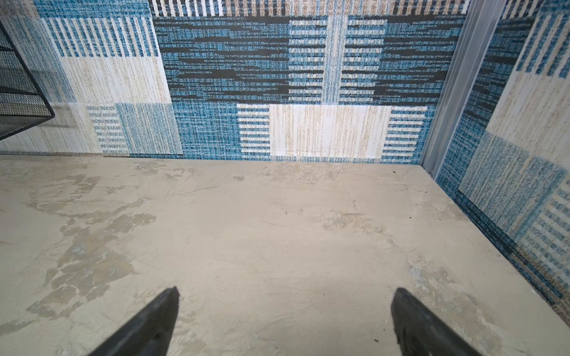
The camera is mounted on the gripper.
Question: Range to the surface at (507,220)? Use a full sentence.
Answer: The camera is separated from the surface at (507,220) by 31.9 centimeters.

Question: I'd like to know the distance between the surface at (310,30) and the surface at (507,220). Use a full sentence.
Answer: The 3D distance between the surface at (310,30) and the surface at (507,220) comes to 42.6 centimeters.

Question: Work out how far the surface at (74,319) is from the camera's viewpoint. Use a full sentence.
Answer: The camera is separated from the surface at (74,319) by 21.0 centimeters.

Question: Range to the surface at (310,30)? Use a full sentence.
Answer: The distance between the lens and the surface at (310,30) is 39.8 centimeters.

Question: In this picture, how far from the camera is the surface at (116,183)? Use a full sentence.
Answer: Along the camera's viewing axis, the surface at (116,183) is 40.3 centimeters out.

Question: Estimate the real-world distance between the surface at (453,77) and the surface at (74,319). Use a full sentence.
Answer: Going straight from the surface at (453,77) to the surface at (74,319) covers 62.3 centimeters.

